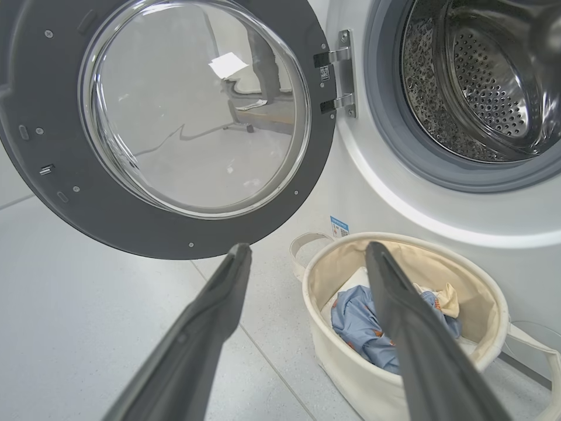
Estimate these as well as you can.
<question>I'd like the distance from the camera to the surface at x=356, y=191.</question>
<answer>Approximately 60.6 centimeters.</answer>
<question>Determine whether the surface at x=69, y=283 or the surface at x=249, y=68 is closer to the camera.</question>
<answer>Looks like the surface at x=249, y=68.</answer>
<question>What's the range from the camera to the surface at x=53, y=268?</question>
<answer>109.8 centimeters from the camera.</answer>
<question>Looking at this photo, what's the depth of the surface at x=128, y=61?</question>
<answer>Depth: 36.2 centimeters.</answer>
<question>depth of the surface at x=30, y=333</question>
<answer>It's about 81.7 centimeters away.</answer>
<question>Tell me the distance from the viewpoint to the surface at x=312, y=122.</question>
<answer>Estimated at 49.1 centimeters.</answer>
<question>how far the surface at x=69, y=283 from the surface at x=128, y=61</question>
<answer>Roughly 91.4 centimeters.</answer>
